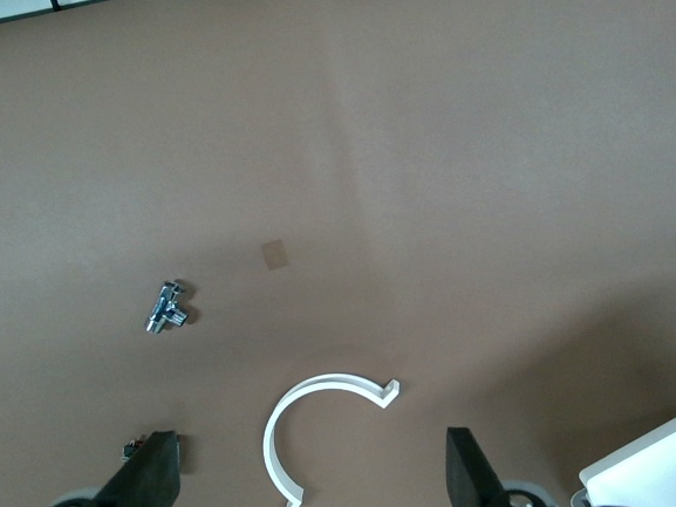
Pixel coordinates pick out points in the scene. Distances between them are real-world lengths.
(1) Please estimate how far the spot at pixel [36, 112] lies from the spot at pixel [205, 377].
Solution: 13.2 in
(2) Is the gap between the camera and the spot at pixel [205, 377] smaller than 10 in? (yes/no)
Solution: No
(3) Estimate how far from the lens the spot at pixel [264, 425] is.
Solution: 20.2 in
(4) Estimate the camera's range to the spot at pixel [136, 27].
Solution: 18.4 in
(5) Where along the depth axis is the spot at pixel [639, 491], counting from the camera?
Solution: 12.9 in
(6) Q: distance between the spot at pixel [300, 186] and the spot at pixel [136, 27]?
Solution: 9.1 in
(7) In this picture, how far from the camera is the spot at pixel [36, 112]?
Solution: 19.1 in
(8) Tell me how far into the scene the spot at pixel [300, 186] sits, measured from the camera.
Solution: 18.8 in
